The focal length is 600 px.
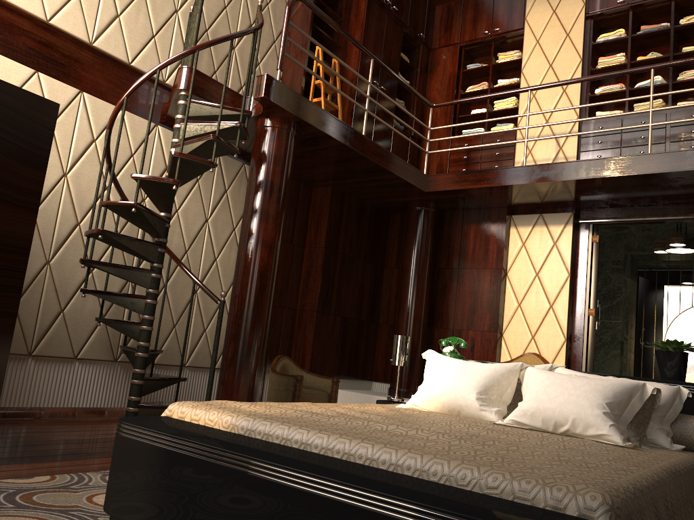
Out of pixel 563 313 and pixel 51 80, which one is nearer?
pixel 51 80

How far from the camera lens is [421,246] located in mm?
5906

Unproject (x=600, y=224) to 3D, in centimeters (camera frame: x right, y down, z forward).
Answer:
(234, -33, 553)

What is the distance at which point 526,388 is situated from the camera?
2.66 meters

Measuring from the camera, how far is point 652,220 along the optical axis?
524cm

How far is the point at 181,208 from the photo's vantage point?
184 inches

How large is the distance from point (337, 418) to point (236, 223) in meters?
3.38

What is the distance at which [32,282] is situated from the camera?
3.78 meters

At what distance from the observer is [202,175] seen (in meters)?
4.85

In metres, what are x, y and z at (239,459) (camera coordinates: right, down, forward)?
(-0.27, 0.50, 1.49)

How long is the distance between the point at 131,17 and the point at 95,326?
87.5 inches

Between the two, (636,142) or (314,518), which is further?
(636,142)

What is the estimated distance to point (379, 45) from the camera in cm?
614

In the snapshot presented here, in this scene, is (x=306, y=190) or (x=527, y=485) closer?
(x=527, y=485)

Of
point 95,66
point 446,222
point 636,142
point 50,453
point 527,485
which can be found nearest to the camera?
point 527,485

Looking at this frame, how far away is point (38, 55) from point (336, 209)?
2859 millimetres

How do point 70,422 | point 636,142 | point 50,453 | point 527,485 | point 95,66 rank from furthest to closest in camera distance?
point 636,142 > point 95,66 > point 70,422 > point 50,453 > point 527,485

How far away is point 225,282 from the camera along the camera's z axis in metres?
5.04

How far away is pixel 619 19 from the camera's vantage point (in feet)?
19.3

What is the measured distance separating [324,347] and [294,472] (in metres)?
4.34

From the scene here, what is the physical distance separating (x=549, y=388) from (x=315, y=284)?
11.2 ft

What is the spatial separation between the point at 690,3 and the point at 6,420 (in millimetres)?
6435

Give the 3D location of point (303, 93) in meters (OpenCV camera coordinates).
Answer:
(-0.40, -1.52, 5.46)
